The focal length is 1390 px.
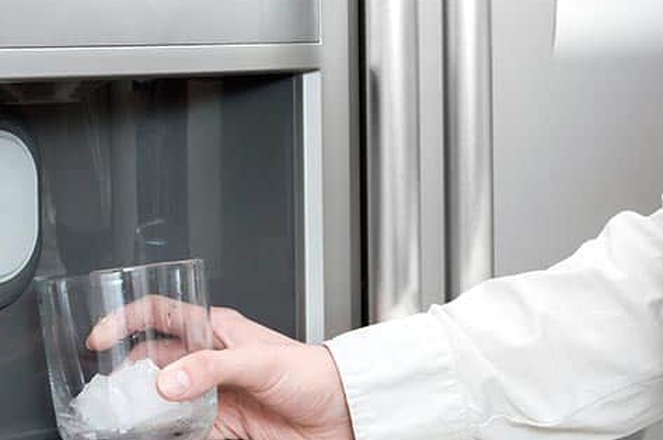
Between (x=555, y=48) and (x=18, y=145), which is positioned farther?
(x=555, y=48)

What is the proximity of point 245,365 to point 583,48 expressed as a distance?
0.40 meters

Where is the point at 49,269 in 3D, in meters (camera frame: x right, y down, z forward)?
(-0.18, 0.03, 0.92)

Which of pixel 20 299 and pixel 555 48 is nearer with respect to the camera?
pixel 20 299

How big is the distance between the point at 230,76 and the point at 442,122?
16 centimetres

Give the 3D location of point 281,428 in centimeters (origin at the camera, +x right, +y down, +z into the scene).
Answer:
(-3, 14, 96)

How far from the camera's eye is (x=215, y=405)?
0.92 metres

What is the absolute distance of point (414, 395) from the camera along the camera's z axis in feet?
3.15

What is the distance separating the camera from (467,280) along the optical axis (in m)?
1.02

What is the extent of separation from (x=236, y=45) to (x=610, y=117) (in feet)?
1.20

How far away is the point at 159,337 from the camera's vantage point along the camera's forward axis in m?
0.91

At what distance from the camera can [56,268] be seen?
3.04ft

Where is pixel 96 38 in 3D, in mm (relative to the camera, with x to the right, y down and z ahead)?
(-141, -109, 840)

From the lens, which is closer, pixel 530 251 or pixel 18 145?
pixel 18 145

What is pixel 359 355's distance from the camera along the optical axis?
950 millimetres

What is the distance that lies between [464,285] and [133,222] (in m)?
0.25

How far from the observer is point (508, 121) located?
1.05 metres

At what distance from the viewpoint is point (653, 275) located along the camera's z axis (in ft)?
3.25

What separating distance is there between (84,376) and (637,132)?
52 centimetres

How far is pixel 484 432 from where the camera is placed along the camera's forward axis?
983 millimetres

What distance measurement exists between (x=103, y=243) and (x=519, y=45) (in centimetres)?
35
